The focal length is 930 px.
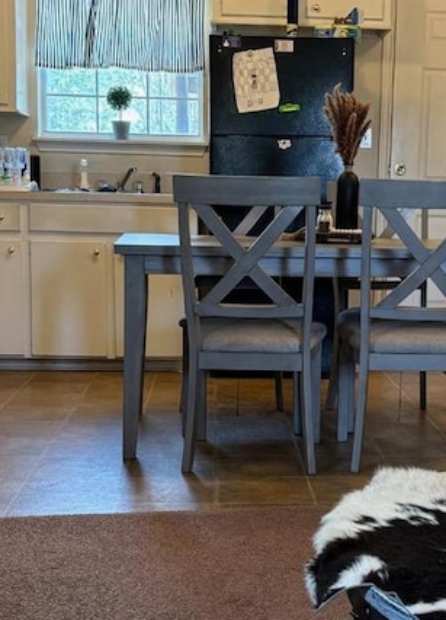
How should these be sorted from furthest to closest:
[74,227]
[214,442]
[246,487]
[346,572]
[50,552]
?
[74,227] → [214,442] → [246,487] → [50,552] → [346,572]

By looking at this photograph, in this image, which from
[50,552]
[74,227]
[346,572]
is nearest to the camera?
[346,572]

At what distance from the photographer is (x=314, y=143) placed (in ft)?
16.1

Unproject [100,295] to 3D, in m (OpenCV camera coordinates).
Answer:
(-0.62, -0.07, 4.84)

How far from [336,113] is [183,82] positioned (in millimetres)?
2134

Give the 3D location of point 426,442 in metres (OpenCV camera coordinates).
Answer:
(0.77, 0.50, 3.48)

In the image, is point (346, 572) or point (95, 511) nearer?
point (346, 572)

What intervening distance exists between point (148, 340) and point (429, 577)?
150 inches

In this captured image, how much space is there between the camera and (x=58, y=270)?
483cm

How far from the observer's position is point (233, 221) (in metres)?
4.81

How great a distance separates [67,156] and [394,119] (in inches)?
73.0

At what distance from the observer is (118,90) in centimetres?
517

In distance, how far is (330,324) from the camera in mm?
4633

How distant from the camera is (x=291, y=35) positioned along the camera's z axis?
4990 mm

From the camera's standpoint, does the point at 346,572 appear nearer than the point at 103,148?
Yes

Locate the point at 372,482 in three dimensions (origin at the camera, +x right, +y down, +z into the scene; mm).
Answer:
(237, 274, 1462)

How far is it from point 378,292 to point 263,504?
236 centimetres

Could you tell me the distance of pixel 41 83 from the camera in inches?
212

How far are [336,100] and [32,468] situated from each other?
5.63 feet

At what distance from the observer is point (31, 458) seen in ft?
10.8

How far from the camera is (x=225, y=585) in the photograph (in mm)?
2221

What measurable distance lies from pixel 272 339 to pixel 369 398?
1.31 m

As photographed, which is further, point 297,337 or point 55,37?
point 55,37
